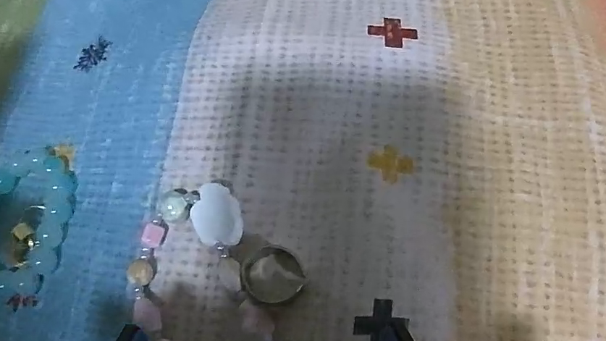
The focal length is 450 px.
Find a striped patterned cloth and give the pixel. -> (525, 114)
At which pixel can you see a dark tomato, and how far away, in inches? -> Not in frame
